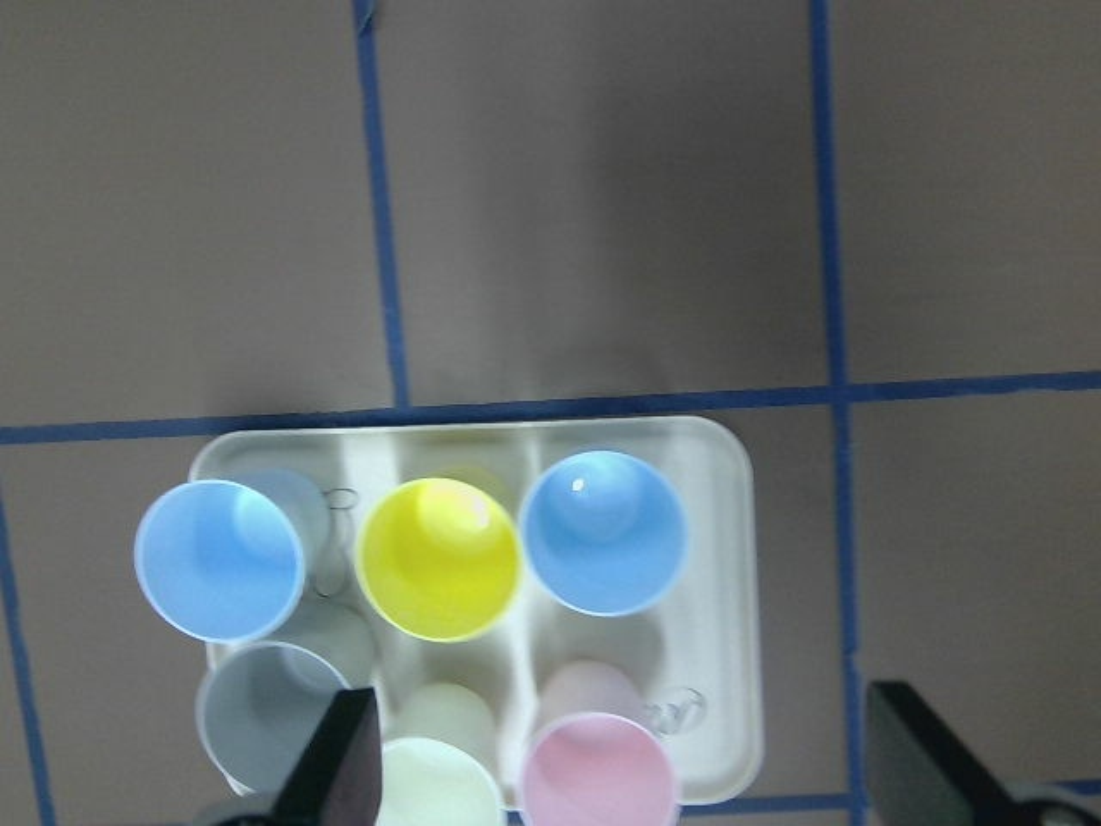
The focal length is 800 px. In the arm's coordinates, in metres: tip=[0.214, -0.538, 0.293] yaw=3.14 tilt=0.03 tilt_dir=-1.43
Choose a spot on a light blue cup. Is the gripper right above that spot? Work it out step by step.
Light blue cup: pixel (602, 517)
Going straight down, the gripper lands at: (585, 482)
Error right in the image ~ 0.009 m
Error up in the image ~ -0.019 m
Image right, in the arm's axes = (cos(yaw), sin(yaw)) = (cos(3.14), sin(3.14)) = (-1.000, 0.002)
Image up, in the arm's axes = (-sin(yaw), cos(yaw)) = (-0.002, -1.000)
Move = error right * image right + error up * image up = 0.009 * (-1.000, 0.002) + (-0.019) * (-0.002, -1.000) = (-0.009, 0.019) m
Target = tip + move = (0.214, -0.538) + (-0.009, 0.019) = (0.205, -0.519) m
Length of the move = sqrt((-0.009)**2 + 0.019**2) = 0.021 m
Lined up (within 0.02 m)? 0.021 >= 0.02, so no
